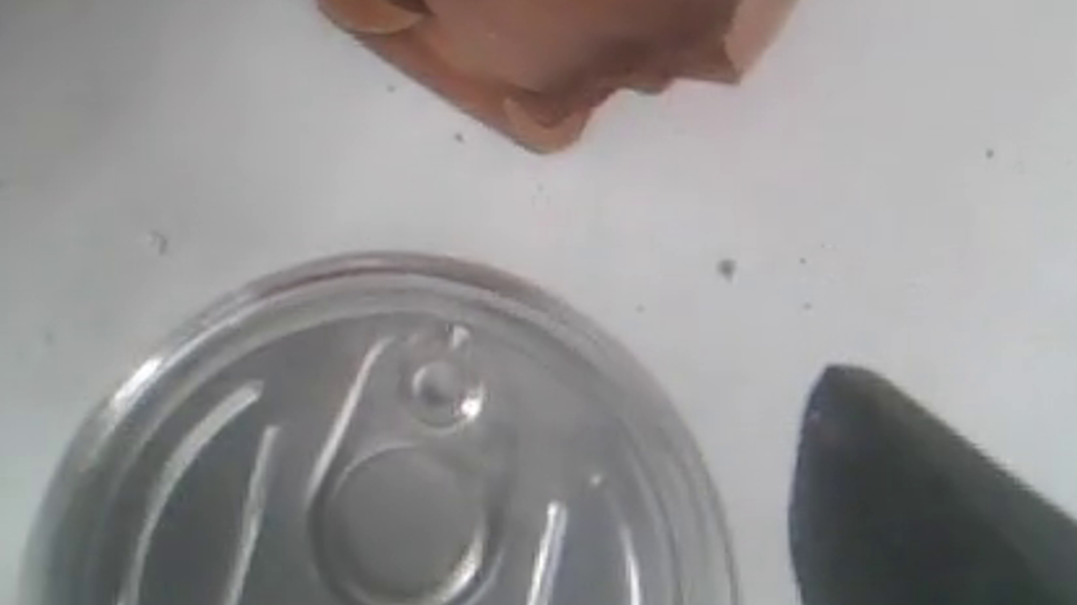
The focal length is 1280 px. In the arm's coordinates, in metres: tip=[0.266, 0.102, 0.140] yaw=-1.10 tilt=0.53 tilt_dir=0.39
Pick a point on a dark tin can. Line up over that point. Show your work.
Dark tin can: at (384, 548)
Going straight down, the gripper lands at: (386, 481)
Gap right in the picture ≈ 0.000 m
Gap up in the picture ≈ -0.007 m
Picture right, in the arm's axes = (cos(yaw), sin(yaw)) = (cos(-1.10), sin(-1.10)) = (0.454, -0.891)
Picture up, in the arm's axes = (-sin(yaw), cos(yaw)) = (0.891, 0.454)
Move = gap right × picture right + gap up × picture up = 0.000 × (0.454, -0.891) + (-0.007) × (0.891, 0.454) = (-0.006, -0.003) m
Goal = tip + move = (0.266, 0.102) + (-0.006, -0.003) = (0.260, 0.099) m
Length of the move = √((-0.006)² + (-0.003)²) = 0.007 m
Lined up before moving (within 0.02 m)? 0.007 < 0.02, so yes
